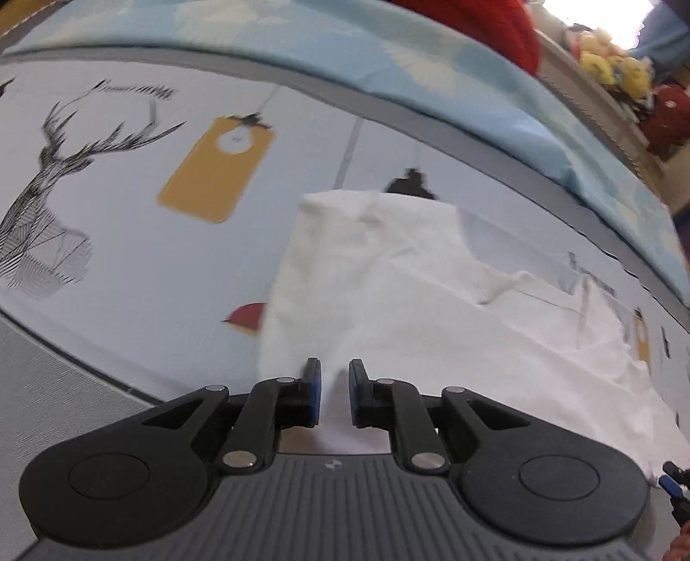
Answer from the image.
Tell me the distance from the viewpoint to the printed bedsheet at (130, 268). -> 18.2 centimetres.
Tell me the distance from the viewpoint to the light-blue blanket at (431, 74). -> 36.4 centimetres.
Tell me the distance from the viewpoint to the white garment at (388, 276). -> 20.6 centimetres.
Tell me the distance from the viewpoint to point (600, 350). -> 28.2 centimetres.
